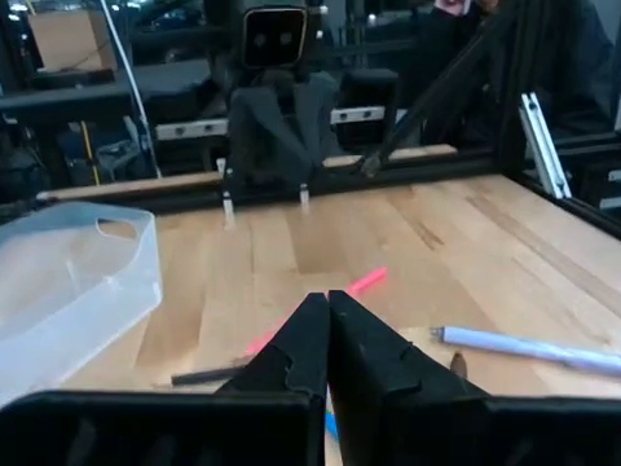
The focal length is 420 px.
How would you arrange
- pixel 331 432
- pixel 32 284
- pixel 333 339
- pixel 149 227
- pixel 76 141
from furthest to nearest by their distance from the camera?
1. pixel 76 141
2. pixel 32 284
3. pixel 149 227
4. pixel 331 432
5. pixel 333 339

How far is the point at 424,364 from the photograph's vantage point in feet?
0.221

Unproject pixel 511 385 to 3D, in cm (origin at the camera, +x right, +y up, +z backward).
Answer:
(13.1, -10.0, -27.9)

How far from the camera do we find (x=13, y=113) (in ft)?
2.828

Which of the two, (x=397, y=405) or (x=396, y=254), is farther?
(x=396, y=254)

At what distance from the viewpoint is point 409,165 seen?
2.086 ft

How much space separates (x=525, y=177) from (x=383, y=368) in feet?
2.056

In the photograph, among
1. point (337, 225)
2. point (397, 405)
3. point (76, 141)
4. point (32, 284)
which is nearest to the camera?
point (397, 405)

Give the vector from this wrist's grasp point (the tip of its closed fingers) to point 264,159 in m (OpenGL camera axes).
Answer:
(-0.036, 0.070, -0.177)

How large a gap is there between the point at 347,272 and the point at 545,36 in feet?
1.364

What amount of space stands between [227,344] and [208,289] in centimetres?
8.9

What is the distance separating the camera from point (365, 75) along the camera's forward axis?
1.028 ft

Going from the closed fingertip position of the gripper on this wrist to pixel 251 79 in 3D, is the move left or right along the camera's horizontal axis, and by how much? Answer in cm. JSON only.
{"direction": "left", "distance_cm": 4.8}

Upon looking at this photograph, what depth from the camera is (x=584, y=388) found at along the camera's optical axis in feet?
0.895

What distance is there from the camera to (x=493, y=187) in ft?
1.948

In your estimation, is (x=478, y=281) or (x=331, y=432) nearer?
(x=331, y=432)

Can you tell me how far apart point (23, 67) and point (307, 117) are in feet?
3.054

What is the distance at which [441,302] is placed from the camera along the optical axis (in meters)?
0.364

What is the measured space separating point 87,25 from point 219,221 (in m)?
0.763

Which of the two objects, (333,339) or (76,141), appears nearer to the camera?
(333,339)

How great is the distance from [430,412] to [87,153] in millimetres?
2418

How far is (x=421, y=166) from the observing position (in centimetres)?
63.0

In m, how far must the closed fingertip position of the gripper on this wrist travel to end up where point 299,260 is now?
0.336

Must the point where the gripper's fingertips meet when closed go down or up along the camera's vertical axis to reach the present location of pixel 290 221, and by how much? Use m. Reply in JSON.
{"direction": "up", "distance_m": 0.034}

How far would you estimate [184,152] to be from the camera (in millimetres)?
304

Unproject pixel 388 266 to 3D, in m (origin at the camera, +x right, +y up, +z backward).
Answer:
(0.078, -0.033, -0.424)

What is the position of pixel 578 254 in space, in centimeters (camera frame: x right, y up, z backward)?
(26.1, -2.1, -42.0)
